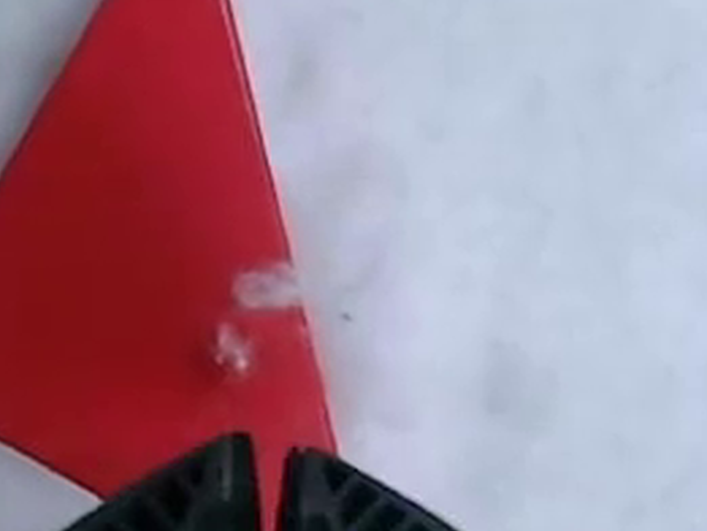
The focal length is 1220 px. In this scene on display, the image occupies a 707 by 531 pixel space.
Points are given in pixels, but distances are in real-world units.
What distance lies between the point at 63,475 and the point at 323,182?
4.5 cm

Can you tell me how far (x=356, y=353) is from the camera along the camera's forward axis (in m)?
0.146

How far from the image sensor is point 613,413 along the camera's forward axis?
14.8 cm

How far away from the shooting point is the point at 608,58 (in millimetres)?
144

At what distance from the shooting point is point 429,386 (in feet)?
0.481

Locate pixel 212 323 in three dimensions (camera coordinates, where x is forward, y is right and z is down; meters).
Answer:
(0.138, -0.016, 0.007)

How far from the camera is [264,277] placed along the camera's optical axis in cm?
13.7

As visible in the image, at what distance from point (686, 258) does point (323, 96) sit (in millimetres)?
48

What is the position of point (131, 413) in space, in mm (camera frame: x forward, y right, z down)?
(138, -25, 17)

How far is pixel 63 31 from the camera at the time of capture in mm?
140

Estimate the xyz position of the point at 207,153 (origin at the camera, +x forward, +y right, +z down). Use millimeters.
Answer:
(136, -16, -12)

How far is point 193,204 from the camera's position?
136 mm

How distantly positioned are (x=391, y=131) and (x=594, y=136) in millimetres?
24

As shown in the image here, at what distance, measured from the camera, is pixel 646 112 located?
145mm

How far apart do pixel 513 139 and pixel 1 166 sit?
6.0 centimetres

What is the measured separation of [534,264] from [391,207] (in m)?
0.019

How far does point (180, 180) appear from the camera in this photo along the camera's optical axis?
0.446ft
